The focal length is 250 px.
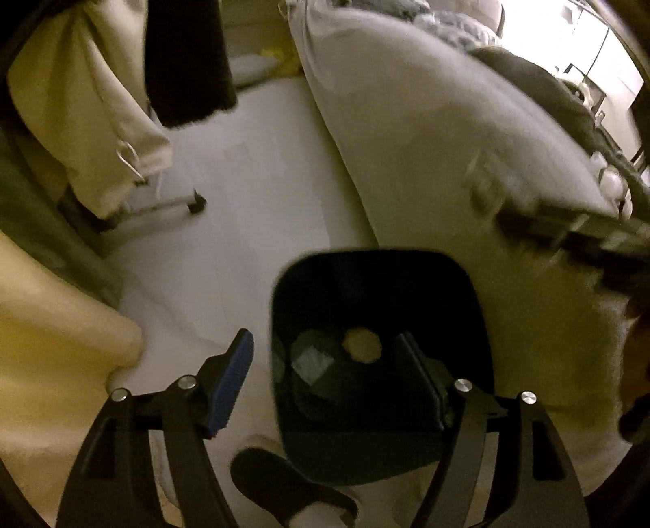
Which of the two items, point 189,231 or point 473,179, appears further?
point 189,231

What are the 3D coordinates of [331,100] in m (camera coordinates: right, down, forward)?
(0.023, -0.470, 0.586)

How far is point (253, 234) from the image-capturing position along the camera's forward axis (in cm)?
55.3

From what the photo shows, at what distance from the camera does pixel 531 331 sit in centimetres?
17.3

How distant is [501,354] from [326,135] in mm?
777

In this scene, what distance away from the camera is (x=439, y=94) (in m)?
0.258

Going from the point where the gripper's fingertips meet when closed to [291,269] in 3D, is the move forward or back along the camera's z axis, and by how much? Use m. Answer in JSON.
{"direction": "forward", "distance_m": 0.093}

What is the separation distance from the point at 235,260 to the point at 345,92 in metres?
0.481

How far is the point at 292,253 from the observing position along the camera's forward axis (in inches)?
21.50

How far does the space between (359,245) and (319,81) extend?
0.572 m

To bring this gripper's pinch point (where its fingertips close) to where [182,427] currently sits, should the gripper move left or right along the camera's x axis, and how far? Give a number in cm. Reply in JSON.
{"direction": "left", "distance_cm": 4.0}

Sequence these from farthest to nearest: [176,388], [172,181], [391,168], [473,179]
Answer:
[172,181]
[391,168]
[473,179]
[176,388]

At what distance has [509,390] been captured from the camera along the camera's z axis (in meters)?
0.186

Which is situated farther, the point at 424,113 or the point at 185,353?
the point at 185,353

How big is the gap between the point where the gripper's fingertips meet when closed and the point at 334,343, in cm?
33.2

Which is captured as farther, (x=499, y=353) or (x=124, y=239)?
(x=124, y=239)

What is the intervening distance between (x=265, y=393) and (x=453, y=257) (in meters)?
0.391

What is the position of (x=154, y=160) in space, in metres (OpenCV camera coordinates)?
(-0.215, -0.138, 0.244)

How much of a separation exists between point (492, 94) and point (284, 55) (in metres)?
1.236

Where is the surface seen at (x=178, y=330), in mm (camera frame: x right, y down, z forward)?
(-296, 126, 440)

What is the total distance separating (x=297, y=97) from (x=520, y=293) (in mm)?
1038

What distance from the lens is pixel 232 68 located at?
791mm

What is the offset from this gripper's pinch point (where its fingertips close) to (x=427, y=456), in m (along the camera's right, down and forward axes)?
(0.102, 0.148, 0.044)

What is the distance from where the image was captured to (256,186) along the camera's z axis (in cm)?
61.6

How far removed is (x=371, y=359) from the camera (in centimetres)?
42.9

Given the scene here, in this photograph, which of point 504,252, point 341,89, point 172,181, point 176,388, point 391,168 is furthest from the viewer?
point 172,181

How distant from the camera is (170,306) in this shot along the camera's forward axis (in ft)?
1.498
